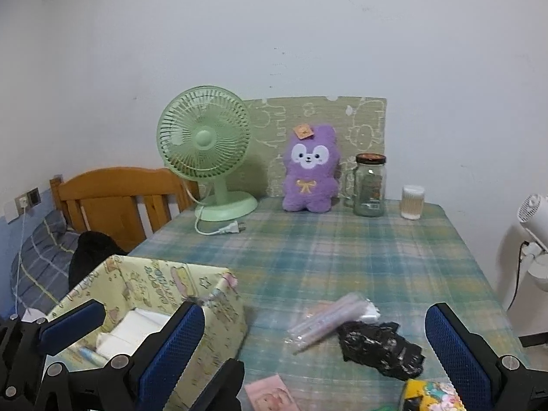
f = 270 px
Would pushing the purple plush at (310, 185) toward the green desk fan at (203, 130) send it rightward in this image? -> no
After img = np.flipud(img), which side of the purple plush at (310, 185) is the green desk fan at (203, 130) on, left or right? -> left
